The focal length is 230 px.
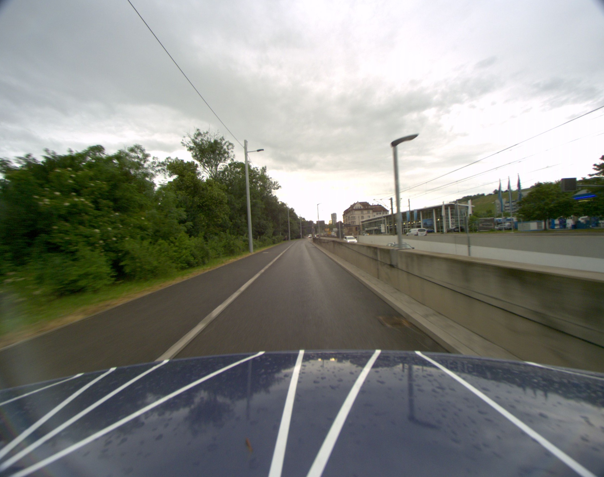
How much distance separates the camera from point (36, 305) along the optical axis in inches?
218

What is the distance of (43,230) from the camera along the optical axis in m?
7.57

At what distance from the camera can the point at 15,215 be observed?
696 cm

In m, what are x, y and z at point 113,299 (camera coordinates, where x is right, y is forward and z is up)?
(-5.45, 6.57, -1.76)

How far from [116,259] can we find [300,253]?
512 inches

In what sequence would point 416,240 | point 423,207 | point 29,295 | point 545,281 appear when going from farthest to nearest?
point 423,207, point 416,240, point 545,281, point 29,295

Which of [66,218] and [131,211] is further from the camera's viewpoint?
[131,211]

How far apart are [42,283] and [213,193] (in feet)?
57.7

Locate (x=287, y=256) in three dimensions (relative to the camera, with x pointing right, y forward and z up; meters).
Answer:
(-1.18, 18.03, -1.42)

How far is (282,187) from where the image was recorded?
54037mm

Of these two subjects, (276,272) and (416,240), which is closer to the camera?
(276,272)

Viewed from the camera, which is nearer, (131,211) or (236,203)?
(131,211)

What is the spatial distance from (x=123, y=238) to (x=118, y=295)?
13.6 feet

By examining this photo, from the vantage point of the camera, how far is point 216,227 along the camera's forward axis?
2630cm

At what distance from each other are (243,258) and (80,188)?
9.56m

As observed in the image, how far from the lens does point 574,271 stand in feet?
31.8

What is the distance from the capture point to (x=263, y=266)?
12184 mm

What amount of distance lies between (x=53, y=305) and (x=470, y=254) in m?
21.0

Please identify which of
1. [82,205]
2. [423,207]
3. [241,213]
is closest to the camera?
[82,205]

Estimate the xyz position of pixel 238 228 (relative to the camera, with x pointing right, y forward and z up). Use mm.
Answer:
(-9823, 34921, 1535)

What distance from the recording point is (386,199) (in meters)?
39.2

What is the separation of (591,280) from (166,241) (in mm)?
19767

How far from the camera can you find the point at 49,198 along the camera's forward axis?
27.9 ft
